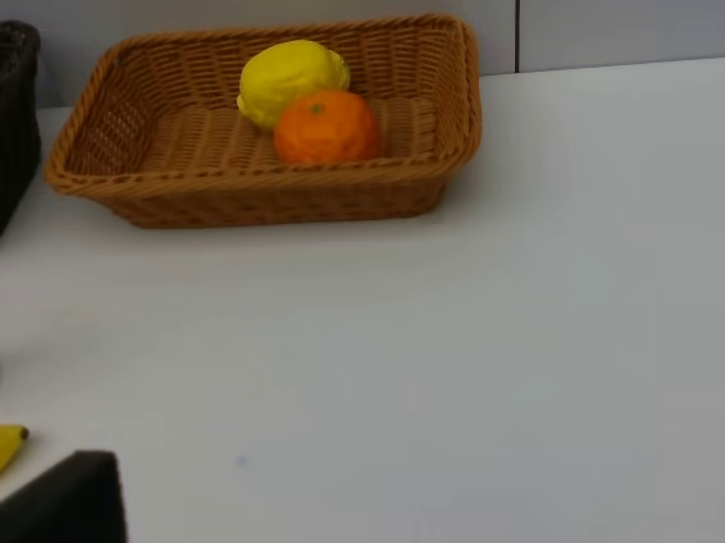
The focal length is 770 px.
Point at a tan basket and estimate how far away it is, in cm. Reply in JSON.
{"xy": [255, 195], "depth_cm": 53.4}
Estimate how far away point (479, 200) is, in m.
0.57
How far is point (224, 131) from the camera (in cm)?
63.9
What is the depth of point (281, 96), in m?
0.58
